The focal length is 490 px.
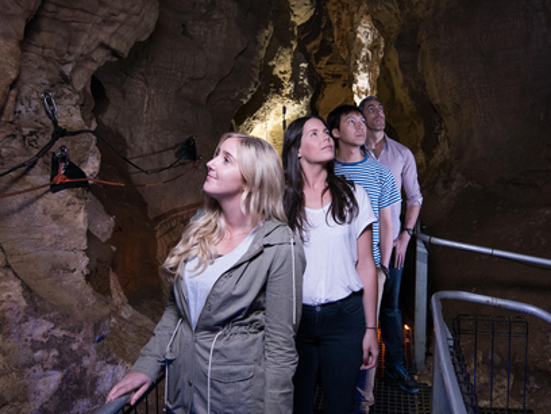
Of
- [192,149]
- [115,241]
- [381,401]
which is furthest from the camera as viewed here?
[192,149]

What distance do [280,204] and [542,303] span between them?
386cm

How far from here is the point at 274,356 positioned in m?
1.83

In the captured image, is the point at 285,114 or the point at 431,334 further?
the point at 285,114

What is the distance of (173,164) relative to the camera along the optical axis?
734 centimetres

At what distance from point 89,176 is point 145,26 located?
2.09 m

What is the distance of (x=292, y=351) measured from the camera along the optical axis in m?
1.85

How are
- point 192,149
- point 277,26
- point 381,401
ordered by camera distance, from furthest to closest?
point 277,26 → point 192,149 → point 381,401

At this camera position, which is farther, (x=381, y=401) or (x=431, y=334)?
(x=431, y=334)

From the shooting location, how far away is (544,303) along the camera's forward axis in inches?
185

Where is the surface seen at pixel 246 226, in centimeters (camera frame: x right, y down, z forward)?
(-11, 8, 204)

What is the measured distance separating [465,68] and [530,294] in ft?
12.7

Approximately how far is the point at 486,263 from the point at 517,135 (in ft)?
7.21

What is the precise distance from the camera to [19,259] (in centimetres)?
408

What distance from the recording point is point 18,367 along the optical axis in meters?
3.50

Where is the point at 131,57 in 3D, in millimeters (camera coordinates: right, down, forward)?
(-2119, -2219, 7523)

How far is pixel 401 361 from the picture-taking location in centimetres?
423

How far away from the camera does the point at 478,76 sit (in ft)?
23.4

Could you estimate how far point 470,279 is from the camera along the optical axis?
546 centimetres

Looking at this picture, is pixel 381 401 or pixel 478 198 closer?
pixel 381 401

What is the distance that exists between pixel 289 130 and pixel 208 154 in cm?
604

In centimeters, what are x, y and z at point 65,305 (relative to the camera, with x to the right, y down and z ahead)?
(-165, 77, 399)

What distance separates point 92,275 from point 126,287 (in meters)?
1.08
